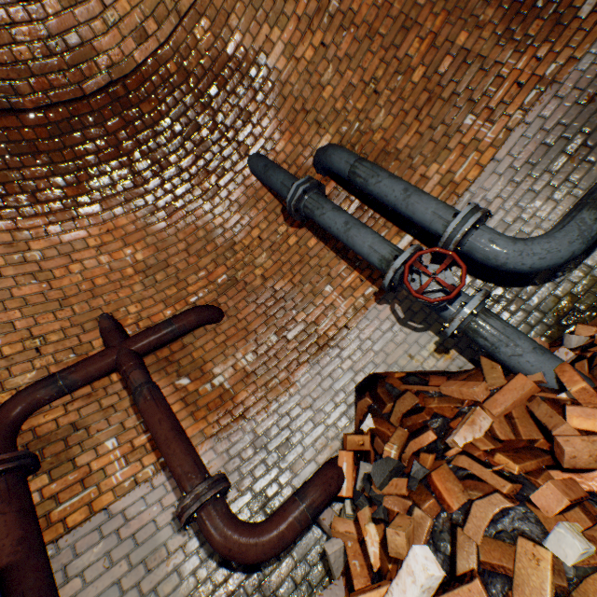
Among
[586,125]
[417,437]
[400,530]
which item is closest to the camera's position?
[400,530]

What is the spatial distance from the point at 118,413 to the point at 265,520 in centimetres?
160

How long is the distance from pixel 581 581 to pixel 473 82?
3.85 m

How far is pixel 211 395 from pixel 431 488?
2089mm

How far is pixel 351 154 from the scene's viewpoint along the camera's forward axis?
2982 mm

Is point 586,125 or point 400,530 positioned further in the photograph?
point 586,125

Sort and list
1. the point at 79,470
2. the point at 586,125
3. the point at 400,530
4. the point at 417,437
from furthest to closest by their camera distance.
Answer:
1. the point at 586,125
2. the point at 79,470
3. the point at 417,437
4. the point at 400,530

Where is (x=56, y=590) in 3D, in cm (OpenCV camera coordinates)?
(-144, 174, 178)

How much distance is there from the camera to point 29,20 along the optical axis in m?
2.07

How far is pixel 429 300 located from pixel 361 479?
143 centimetres

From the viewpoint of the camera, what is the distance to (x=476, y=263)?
2.99 meters

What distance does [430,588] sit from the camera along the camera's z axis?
126cm

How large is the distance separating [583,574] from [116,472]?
2.85 m

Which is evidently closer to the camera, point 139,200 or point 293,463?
point 293,463

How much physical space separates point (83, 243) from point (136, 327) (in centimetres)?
96

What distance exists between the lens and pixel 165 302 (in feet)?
10.7

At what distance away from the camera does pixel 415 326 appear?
121 inches

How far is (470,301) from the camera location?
2121 mm

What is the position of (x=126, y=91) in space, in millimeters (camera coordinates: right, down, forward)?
(-1581, -1898, 2742)

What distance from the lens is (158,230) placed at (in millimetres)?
3262

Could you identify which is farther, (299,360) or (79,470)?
(299,360)

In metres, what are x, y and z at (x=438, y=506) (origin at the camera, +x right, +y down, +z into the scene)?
(0.71, 1.05, 1.51)

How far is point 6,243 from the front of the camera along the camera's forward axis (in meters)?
2.58
